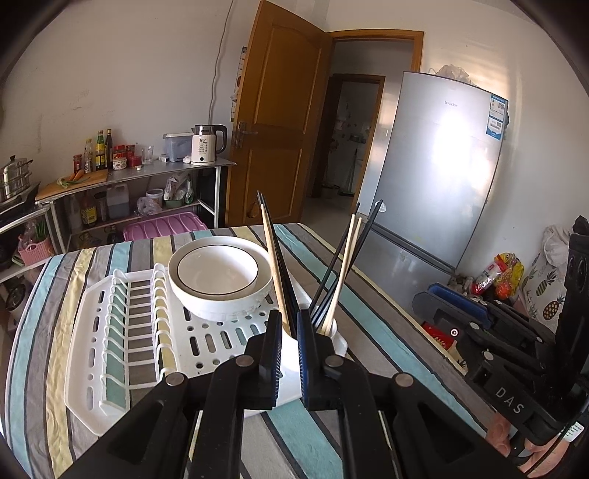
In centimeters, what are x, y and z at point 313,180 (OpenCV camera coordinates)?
(31.5, -114.4, 319.5)

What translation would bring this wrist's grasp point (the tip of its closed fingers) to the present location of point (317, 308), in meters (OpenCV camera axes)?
(0.033, 0.031, 0.160)

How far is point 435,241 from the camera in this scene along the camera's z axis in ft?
2.654

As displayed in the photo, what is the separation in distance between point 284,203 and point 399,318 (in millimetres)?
1639

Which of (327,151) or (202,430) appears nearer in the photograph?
(202,430)

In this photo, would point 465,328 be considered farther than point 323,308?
No

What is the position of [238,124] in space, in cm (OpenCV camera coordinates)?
(-33.3, -83.9, 122.2)

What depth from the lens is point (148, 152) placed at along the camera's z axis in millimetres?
1118

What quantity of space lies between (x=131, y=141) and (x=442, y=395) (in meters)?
1.801

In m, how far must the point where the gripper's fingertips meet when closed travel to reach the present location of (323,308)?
0.153

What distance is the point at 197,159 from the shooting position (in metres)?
1.117

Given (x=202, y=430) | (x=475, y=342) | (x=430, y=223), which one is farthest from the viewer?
(x=430, y=223)

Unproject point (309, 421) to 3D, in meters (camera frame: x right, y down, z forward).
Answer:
(0.020, 0.189, 0.212)

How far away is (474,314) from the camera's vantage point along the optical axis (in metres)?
0.118

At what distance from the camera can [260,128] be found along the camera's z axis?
1343mm

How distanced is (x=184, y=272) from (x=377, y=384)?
293mm

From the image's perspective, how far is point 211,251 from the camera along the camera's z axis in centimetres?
34.5

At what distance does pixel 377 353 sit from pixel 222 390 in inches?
12.36

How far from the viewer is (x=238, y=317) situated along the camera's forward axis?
11.65 inches

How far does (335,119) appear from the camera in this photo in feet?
9.574

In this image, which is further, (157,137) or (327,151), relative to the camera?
(327,151)

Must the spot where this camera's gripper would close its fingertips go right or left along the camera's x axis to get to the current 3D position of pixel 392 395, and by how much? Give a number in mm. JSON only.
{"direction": "right", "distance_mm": 34}

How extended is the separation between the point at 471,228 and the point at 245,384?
954 millimetres

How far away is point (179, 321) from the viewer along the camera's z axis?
29.7 centimetres

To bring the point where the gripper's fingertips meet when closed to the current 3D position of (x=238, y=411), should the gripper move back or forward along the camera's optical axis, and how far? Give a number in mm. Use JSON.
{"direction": "back", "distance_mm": 73}

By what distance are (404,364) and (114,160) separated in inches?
63.57

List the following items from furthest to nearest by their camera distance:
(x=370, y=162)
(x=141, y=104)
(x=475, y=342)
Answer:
(x=370, y=162)
(x=141, y=104)
(x=475, y=342)
